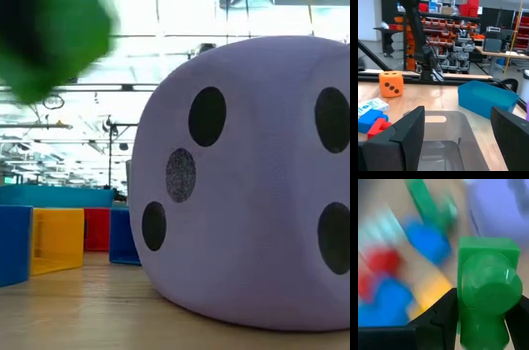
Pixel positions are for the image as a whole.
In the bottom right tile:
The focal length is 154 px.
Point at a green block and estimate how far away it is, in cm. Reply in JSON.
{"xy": [486, 281], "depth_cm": 6.7}
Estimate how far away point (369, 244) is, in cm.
21.6
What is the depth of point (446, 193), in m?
0.231
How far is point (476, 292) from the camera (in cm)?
6.8
